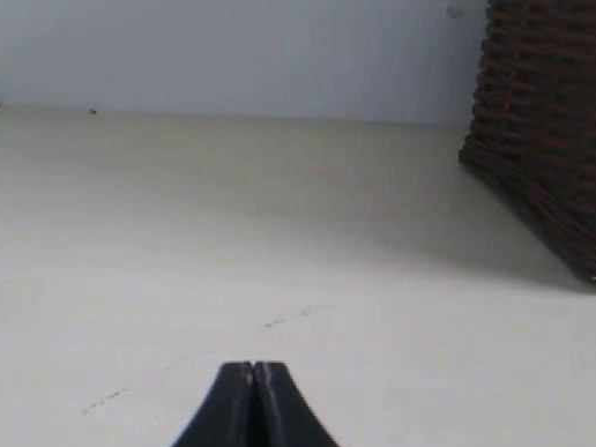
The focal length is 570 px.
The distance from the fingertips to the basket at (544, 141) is 16.5 inches.
